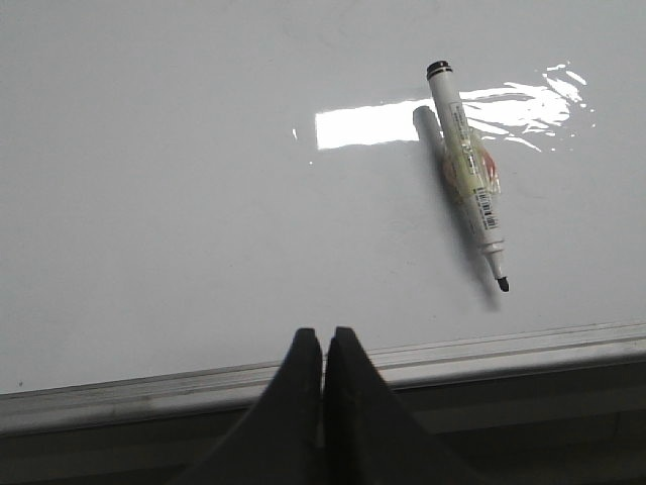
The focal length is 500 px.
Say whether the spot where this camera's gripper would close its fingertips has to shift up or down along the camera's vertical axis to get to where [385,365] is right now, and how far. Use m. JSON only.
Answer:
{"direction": "down", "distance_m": 0.044}

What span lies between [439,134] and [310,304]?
134 millimetres

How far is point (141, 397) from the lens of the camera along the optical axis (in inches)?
10.16

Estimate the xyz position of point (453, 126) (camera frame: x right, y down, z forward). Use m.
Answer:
(0.075, -0.055, 0.288)

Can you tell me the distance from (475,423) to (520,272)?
9.4 cm

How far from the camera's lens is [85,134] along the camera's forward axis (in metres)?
0.310

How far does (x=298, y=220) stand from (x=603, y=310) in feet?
0.588

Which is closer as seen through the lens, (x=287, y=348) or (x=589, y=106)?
(x=287, y=348)

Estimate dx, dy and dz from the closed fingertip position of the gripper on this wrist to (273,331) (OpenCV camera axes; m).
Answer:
(-0.028, 0.027, 0.159)

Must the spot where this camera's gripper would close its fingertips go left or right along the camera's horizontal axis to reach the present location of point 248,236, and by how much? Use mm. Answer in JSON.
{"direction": "left", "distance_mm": 44}

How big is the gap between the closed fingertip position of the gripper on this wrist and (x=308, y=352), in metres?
0.020

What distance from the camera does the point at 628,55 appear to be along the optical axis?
333 millimetres

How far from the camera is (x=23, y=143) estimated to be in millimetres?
307

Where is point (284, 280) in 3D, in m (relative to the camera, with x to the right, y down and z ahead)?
(-0.023, 0.033, 0.284)

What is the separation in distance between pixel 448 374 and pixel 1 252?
25.9 centimetres

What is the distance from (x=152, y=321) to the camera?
10.87 inches

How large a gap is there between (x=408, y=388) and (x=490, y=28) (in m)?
0.239

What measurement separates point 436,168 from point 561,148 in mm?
80

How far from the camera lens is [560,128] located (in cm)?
31.6

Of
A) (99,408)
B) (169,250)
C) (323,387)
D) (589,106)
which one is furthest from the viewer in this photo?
(589,106)

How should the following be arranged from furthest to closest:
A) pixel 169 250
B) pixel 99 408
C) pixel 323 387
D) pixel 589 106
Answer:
pixel 589 106, pixel 169 250, pixel 99 408, pixel 323 387

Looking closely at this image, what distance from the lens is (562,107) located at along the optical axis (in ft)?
1.051

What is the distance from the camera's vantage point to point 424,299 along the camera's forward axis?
0.924 ft

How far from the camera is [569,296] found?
0.283m

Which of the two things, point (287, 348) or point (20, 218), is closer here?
point (287, 348)

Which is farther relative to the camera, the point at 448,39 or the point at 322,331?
the point at 448,39

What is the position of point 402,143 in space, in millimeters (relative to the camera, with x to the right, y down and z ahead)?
(49, -49, 312)
